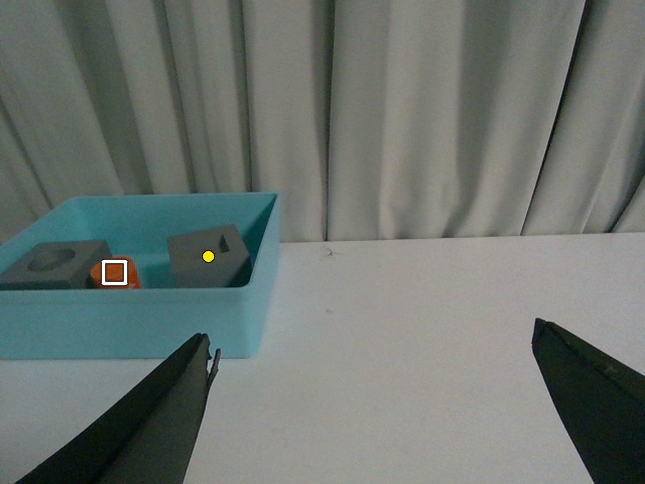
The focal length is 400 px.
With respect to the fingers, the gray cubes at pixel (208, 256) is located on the left.
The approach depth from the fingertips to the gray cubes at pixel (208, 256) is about 33 cm.
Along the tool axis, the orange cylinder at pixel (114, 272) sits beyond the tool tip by 30 cm.
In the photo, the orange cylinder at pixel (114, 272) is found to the left of the gripper.
